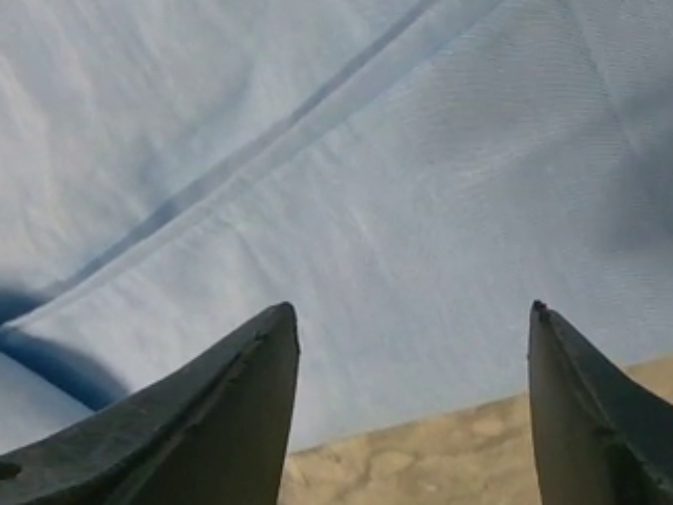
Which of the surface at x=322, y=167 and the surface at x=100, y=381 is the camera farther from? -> the surface at x=100, y=381
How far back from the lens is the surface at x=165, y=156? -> 23.0 centimetres
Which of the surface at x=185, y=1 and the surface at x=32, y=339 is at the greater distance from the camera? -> the surface at x=32, y=339
